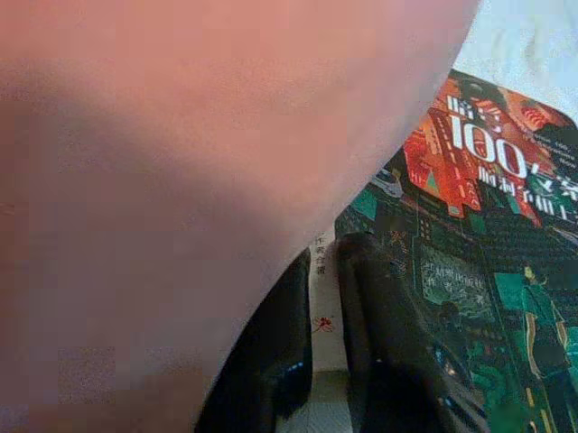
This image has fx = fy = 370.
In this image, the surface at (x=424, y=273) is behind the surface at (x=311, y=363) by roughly 0.055 m.
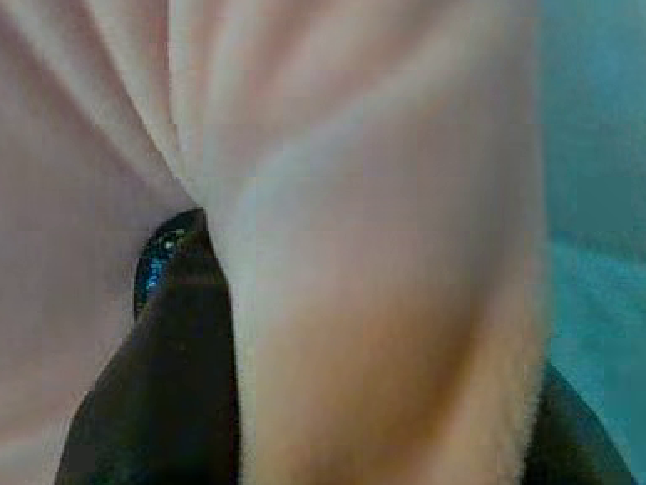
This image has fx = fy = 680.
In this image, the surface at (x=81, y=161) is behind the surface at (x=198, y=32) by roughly 0.025 m.
